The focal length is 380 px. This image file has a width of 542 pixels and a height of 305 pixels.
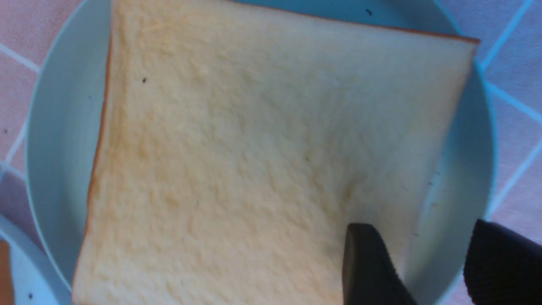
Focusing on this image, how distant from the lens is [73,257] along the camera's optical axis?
16.8 cm

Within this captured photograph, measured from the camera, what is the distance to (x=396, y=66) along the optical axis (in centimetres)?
13.1

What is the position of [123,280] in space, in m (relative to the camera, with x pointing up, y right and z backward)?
(-0.043, -0.052, -0.134)

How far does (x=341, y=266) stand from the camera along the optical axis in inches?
5.19

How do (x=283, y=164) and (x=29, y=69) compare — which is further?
(x=29, y=69)

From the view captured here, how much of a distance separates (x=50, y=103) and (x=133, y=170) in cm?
6.5

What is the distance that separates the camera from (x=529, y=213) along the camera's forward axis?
0.569 feet

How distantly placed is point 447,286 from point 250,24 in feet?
0.41

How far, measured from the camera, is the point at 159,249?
0.13 metres

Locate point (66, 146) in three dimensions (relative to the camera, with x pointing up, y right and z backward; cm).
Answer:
(0.5, -9.5, -17.6)

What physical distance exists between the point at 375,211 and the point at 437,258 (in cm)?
4.9

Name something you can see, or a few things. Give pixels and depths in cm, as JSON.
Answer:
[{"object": "mint-green plate", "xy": [47, 140], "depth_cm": 16.9}]

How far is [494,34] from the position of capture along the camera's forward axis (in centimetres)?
16.9

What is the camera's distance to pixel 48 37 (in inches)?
7.37

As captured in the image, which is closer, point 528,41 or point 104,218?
point 104,218

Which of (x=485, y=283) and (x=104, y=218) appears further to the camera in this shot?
(x=104, y=218)

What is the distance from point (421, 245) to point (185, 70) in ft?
0.40

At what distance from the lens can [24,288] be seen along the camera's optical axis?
0.18 m
